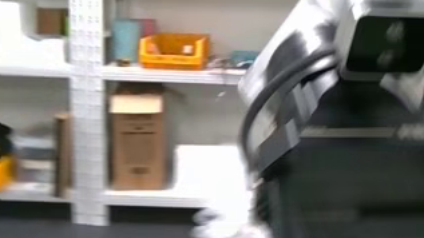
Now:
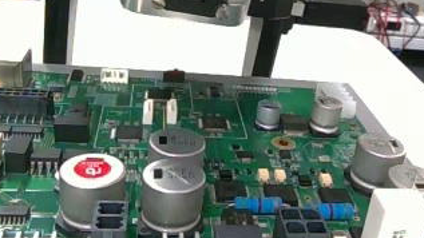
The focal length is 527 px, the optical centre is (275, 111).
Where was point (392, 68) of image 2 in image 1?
out of view
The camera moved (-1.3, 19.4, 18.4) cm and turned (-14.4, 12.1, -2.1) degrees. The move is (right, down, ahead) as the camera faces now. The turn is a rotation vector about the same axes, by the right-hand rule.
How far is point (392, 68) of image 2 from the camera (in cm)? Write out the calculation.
Same point in image 1: out of view, so can't triangulate
Depth by eye ≈ 78.7 cm
